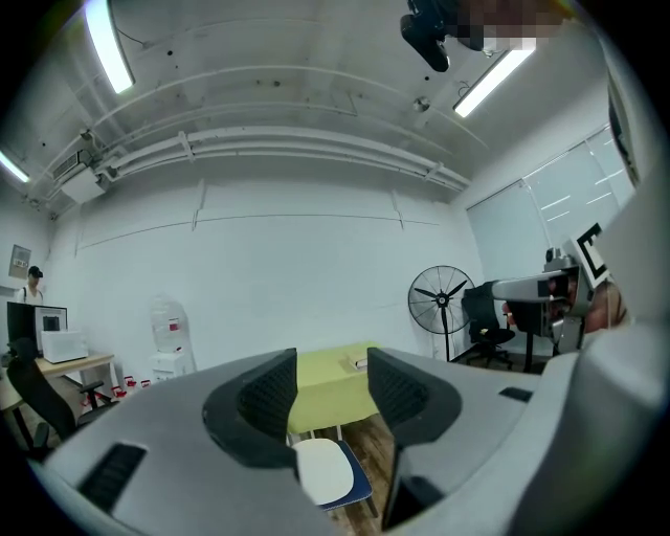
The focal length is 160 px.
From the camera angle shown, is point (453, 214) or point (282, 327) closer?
point (282, 327)

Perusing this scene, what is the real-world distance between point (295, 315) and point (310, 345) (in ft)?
1.09

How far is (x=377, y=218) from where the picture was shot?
1.98m

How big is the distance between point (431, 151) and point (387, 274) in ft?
8.42

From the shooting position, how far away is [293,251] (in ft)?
5.30

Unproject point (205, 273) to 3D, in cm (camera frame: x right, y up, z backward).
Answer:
(-131.3, -4.4, -134.6)

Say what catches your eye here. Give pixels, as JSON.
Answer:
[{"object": "cushion", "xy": [326, 470]}]

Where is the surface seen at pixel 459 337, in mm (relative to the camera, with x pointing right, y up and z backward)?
(1828, -1008, -1881)

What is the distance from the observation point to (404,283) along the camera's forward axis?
1858 mm

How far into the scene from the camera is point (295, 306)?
1.50 meters

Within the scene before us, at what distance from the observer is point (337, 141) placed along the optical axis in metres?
1.47

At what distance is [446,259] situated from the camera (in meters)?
2.15

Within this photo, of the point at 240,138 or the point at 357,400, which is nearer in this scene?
the point at 357,400

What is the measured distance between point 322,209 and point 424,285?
5.034 feet

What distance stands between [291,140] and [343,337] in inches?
83.74

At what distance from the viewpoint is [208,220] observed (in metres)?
1.46

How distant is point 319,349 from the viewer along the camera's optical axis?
4.785ft

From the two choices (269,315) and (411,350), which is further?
(411,350)
